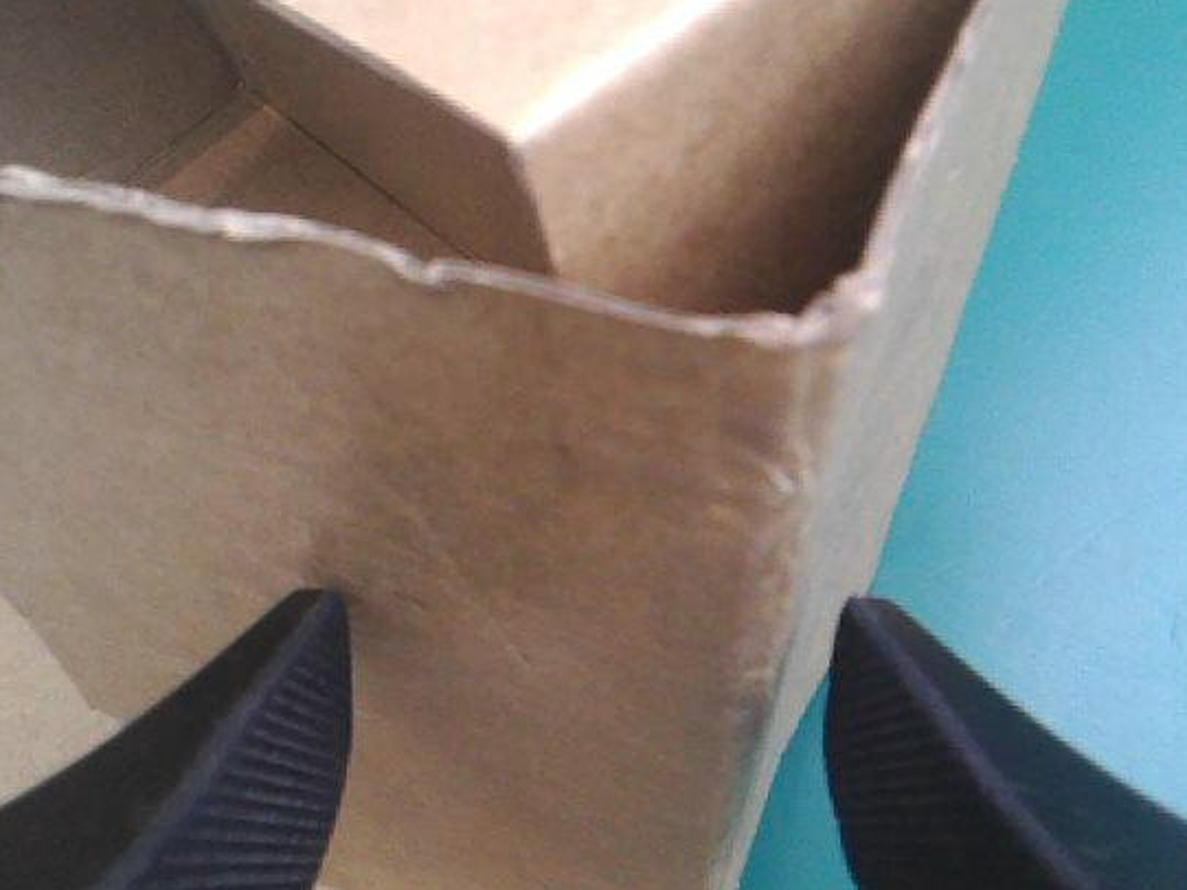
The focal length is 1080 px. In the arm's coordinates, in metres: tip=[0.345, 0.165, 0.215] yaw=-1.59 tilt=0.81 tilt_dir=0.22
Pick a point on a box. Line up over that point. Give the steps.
Box: pixel (595, 511)
Going straight down, the gripper lands at: (588, 670)
Gap right in the picture ≈ 0.007 m
Gap up in the picture ≈ 0.009 m
Picture right, in the arm's axes = (cos(yaw), sin(yaw)) = (cos(-1.59), sin(-1.59)) = (-0.019, -1.000)
Picture up, in the arm's axes = (-sin(yaw), cos(yaw)) = (1.000, -0.019)
Move = gap right * picture right + gap up * picture up = 0.007 * (-0.019, -1.000) + 0.009 * (1.000, -0.019) = (0.009, -0.007) m
Target = tip + move = (0.345, 0.165) + (0.009, -0.007) = (0.354, 0.158) m
Length of the move = sqrt(0.009^2 + (-0.007)^2) = 0.011 m
Lined up before moving (within 0.02 m)? 0.011 < 0.02, so yes
